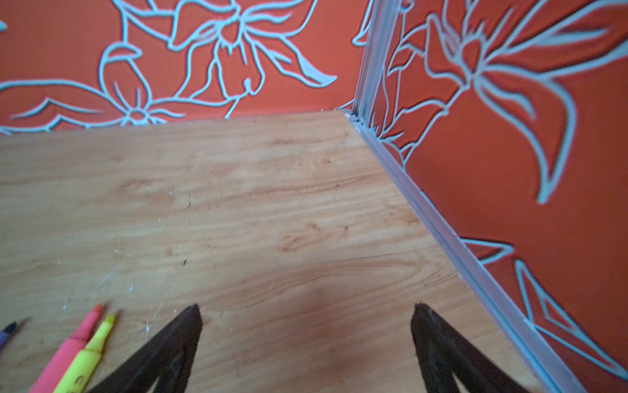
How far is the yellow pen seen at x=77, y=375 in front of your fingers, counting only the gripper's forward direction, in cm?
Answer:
2.5 cm
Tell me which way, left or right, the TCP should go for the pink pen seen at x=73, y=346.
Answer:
Left
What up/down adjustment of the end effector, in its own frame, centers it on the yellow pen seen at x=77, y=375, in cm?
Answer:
Down by 9.5 cm
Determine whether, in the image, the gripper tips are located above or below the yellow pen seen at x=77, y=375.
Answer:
Above
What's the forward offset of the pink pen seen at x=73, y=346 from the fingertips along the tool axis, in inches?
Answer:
1.6 in
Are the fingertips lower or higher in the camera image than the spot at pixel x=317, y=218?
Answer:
Lower
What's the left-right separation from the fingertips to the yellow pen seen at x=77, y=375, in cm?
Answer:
Left by 16.3 cm
